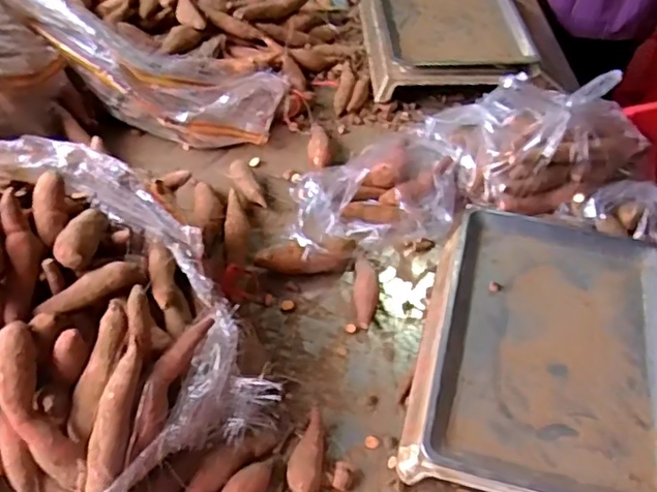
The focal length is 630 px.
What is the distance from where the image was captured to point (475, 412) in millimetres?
613

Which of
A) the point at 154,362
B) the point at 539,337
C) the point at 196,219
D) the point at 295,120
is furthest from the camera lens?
the point at 295,120

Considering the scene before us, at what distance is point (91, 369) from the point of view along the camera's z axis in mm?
577

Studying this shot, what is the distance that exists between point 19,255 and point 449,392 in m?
0.44

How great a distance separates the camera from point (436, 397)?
0.61m

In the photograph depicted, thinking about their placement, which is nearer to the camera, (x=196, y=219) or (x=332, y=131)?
(x=196, y=219)

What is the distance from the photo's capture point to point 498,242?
2.454 feet

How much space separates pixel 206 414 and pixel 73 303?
0.538 feet

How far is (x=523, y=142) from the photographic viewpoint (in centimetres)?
77.4

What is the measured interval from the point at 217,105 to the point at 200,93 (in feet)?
0.12

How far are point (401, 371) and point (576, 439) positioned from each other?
0.701 ft

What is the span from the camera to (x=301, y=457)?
25.83 inches

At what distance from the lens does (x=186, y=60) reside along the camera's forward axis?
94.1 centimetres

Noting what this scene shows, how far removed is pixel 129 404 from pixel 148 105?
50.2cm

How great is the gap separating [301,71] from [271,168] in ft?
0.71

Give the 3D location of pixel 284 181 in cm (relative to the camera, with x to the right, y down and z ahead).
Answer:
(-6.5, -9.5, 93.8)

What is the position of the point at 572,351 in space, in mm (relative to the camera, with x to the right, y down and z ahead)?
(256, 111, 658)

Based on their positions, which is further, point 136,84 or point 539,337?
point 136,84

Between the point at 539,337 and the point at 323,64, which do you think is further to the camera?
the point at 323,64

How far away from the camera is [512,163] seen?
2.552 feet

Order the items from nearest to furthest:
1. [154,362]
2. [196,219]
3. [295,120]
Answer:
[154,362]
[196,219]
[295,120]

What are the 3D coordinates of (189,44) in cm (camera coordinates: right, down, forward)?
(-21.9, -31.9, 101.1)

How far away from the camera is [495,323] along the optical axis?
681mm
